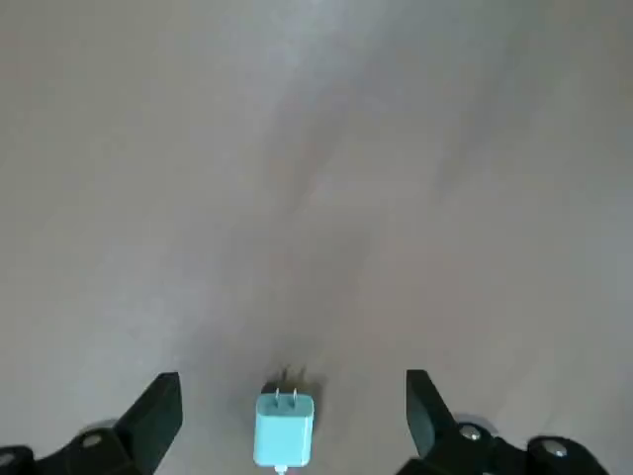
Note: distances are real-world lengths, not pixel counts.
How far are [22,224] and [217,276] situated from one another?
0.131 metres

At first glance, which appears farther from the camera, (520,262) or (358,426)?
(358,426)

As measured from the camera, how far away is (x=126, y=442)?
0.104 metres

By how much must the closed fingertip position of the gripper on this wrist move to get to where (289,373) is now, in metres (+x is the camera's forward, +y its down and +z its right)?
(0.138, 0.048, -0.013)

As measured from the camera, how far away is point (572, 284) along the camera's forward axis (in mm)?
292

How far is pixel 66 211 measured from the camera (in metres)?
0.251

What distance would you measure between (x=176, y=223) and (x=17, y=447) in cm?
17.6

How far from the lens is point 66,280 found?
26.3 cm

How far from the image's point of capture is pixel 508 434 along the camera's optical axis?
1.058 feet

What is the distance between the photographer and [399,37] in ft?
0.783

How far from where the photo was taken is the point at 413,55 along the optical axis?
0.794ft

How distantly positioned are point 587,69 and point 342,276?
8.44 inches

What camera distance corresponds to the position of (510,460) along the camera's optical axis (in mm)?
94

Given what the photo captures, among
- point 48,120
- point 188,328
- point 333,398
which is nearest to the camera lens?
point 48,120

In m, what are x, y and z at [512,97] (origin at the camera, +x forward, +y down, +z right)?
(0.253, -0.094, 0.130)

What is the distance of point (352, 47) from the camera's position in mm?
238

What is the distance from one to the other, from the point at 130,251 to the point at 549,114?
0.301m

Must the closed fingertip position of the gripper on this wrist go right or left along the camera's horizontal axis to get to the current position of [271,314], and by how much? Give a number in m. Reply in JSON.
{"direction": "left", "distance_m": 0.025}

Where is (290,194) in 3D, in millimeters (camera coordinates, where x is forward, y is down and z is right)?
(259, -30, -19)

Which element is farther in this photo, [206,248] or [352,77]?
[206,248]

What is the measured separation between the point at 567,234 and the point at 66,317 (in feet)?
1.206

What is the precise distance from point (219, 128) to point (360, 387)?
219 millimetres

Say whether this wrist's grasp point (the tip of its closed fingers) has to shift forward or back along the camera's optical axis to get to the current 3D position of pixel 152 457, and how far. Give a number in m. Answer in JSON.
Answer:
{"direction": "back", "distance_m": 0.040}

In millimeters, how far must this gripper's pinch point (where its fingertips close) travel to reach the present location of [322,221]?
129

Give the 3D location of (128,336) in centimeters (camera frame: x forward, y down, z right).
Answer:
(27.7, 7.1, -13.8)

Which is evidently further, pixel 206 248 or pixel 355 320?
pixel 355 320

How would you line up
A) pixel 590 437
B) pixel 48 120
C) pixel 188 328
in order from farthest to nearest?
pixel 590 437 → pixel 188 328 → pixel 48 120
